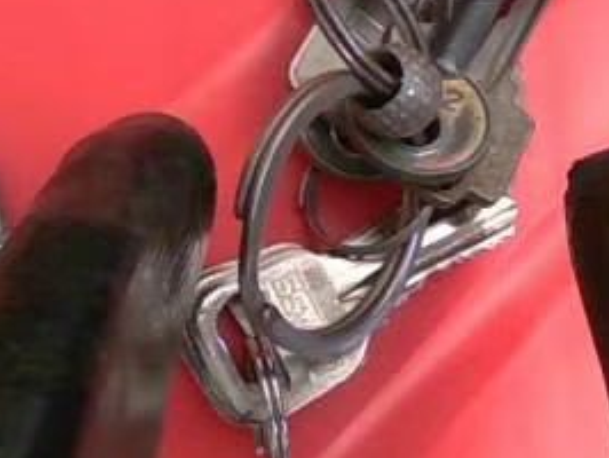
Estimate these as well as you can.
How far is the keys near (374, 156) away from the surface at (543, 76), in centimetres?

Around 3.2 centimetres, point to point.

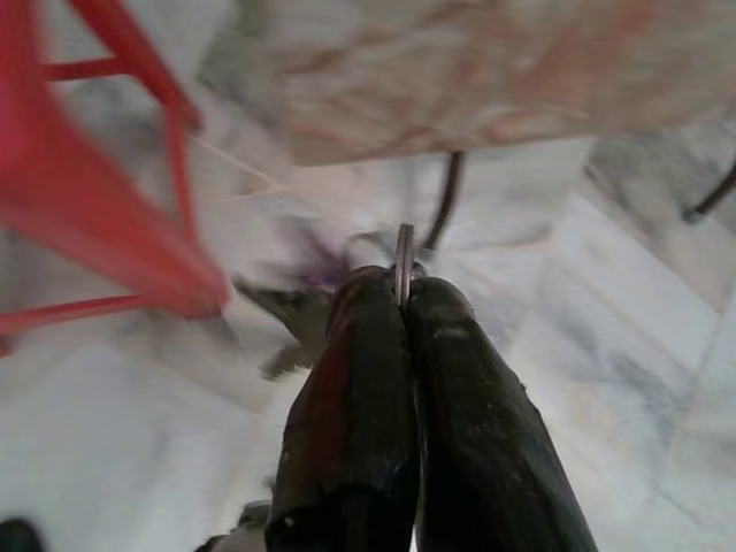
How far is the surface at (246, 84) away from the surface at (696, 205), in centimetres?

Around 82.1 centimetres, point to point.

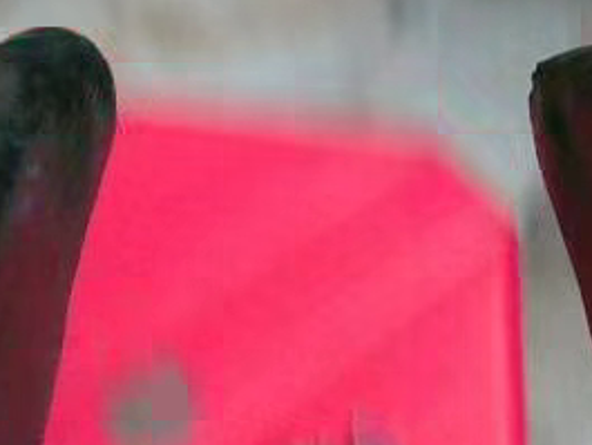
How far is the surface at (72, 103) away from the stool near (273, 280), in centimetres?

Around 26.2 centimetres, point to point.

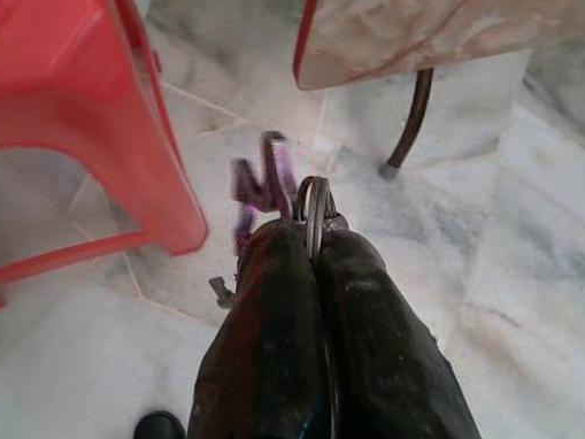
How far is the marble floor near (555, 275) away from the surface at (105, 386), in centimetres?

Around 72.3 centimetres, point to point.

